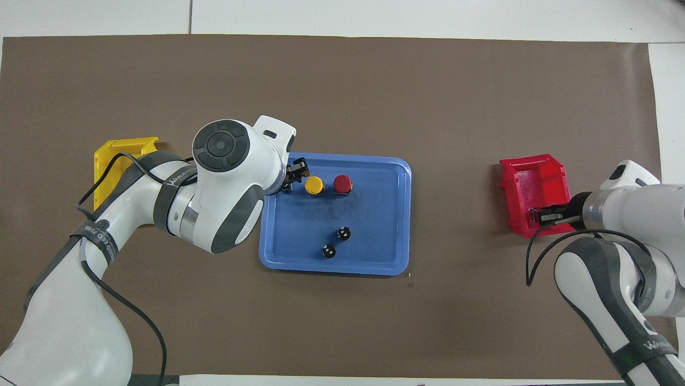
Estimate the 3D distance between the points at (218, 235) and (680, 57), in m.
1.138
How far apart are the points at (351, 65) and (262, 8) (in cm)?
26.8
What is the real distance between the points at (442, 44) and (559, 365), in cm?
78.5
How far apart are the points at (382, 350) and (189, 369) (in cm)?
42.8
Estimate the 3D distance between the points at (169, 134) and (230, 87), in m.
0.182
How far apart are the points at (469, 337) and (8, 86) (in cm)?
123.7
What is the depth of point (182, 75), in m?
0.885
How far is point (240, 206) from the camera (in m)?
0.478
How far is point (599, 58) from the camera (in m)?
0.886
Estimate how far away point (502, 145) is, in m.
0.873
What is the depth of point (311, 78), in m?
0.888
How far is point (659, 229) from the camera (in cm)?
46.0
